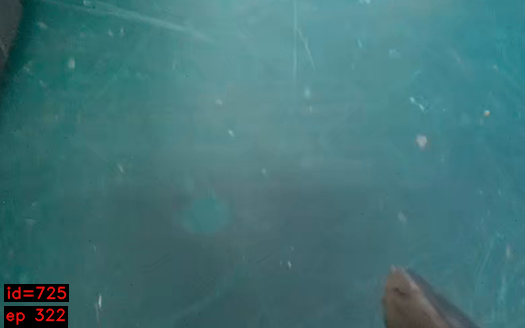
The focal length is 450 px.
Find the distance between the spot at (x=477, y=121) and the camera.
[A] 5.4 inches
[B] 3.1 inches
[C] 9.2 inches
[C]
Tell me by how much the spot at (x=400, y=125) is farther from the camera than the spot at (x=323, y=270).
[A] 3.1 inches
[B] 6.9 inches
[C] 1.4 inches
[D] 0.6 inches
[C]
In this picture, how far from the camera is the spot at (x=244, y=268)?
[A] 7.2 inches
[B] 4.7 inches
[A]
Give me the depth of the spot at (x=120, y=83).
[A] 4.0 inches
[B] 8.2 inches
[B]
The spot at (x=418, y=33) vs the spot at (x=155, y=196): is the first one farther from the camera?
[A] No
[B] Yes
[B]
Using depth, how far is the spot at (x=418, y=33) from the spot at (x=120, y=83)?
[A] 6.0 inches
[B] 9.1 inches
[A]
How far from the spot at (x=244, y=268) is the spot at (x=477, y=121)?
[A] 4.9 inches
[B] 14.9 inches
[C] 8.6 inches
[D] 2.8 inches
[A]
